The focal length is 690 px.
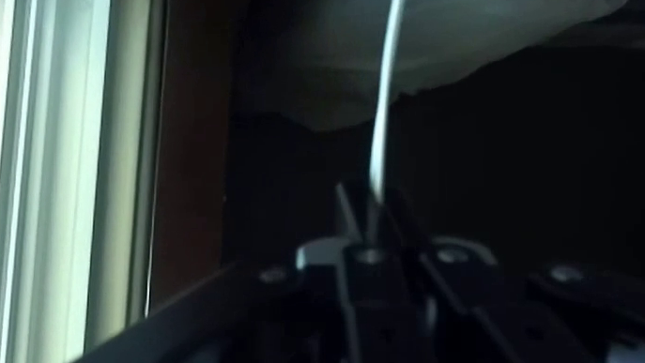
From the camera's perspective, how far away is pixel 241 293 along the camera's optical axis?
0.373 feet

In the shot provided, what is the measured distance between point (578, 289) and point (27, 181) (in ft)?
1.76

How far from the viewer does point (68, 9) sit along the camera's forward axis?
0.59m

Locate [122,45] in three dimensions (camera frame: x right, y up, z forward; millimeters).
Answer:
(-179, 122, 596)

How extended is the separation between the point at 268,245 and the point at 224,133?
1.11 meters

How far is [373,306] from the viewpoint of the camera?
4.19 inches

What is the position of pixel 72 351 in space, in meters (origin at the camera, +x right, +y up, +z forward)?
(-0.205, -0.140, 0.552)

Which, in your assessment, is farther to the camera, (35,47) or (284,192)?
(284,192)

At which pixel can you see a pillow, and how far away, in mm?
(442, 17), 1049 mm

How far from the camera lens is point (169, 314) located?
0.352 feet

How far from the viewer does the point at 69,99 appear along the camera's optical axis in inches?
22.85

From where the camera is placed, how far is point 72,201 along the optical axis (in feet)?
1.88

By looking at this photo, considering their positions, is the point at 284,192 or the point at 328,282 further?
the point at 284,192

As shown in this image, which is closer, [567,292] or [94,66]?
[567,292]

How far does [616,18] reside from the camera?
1237 millimetres

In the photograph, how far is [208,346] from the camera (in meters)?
0.10

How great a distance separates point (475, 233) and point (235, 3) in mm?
1120

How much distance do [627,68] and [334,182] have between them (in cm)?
64.4
